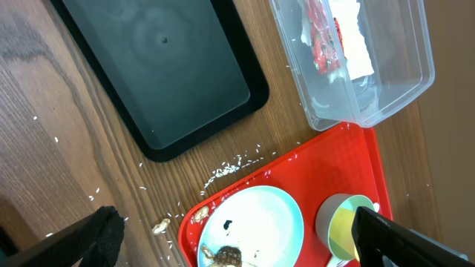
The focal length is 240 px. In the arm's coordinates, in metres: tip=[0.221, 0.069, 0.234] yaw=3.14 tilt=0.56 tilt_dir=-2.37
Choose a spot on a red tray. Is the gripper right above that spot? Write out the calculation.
Red tray: pixel (332, 166)
Where the gripper would land: (160, 145)
Error right in the picture ≈ 0.307 m
Error up in the picture ≈ -0.053 m
Picture right, in the arm's axes = (cos(yaw), sin(yaw)) = (cos(3.14), sin(3.14)) = (-1.000, 0.002)
Picture up, in the arm's axes = (-sin(yaw), cos(yaw)) = (-0.002, -1.000)
Move = error right × picture right + error up × picture up = 0.307 × (-1.000, 0.002) + (-0.053) × (-0.002, -1.000) = (-0.307, 0.054) m
Target = tip + move = (0.221, 0.069) + (-0.307, 0.054) = (-0.086, 0.123) m
Length of the move = √((-0.307)² + 0.054²) = 0.312 m
Lined up (within 0.02 m)? 0.312 ≥ 0.02, so no
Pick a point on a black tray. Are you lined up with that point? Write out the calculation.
Black tray: pixel (223, 102)
Where the gripper would land: (160, 145)
Error right in the picture ≈ 0.090 m
Error up in the picture ≈ 0.060 m
Picture right, in the arm's axes = (cos(yaw), sin(yaw)) = (cos(3.14), sin(3.14)) = (-1.000, 0.002)
Picture up, in the arm's axes = (-sin(yaw), cos(yaw)) = (-0.002, -1.000)
Move = error right × picture right + error up × picture up = 0.090 × (-1.000, 0.002) + 0.060 × (-0.002, -1.000) = (-0.090, -0.060) m
Target = tip + move = (0.221, 0.069) + (-0.090, -0.060) = (0.131, 0.009) m
Length of the move = √((-0.090)² + (-0.060)²) = 0.108 m
Lined up (within 0.02 m)? 0.108 ≥ 0.02, so no
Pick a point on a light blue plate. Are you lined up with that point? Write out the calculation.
Light blue plate: pixel (261, 208)
Where the gripper would land: (160, 145)
Error right in the picture ≈ 0.153 m
Error up in the picture ≈ -0.108 m
Picture right, in the arm's axes = (cos(yaw), sin(yaw)) = (cos(3.14), sin(3.14)) = (-1.000, 0.002)
Picture up, in the arm's axes = (-sin(yaw), cos(yaw)) = (-0.002, -1.000)
Move = error right × picture right + error up × picture up = 0.153 × (-1.000, 0.002) + (-0.108) × (-0.002, -1.000) = (-0.153, 0.108) m
Target = tip + move = (0.221, 0.069) + (-0.153, 0.108) = (0.068, 0.177) m
Length of the move = √((-0.153)² + 0.108²) = 0.187 m
Lined up (within 0.02 m)? 0.187 ≥ 0.02, so no
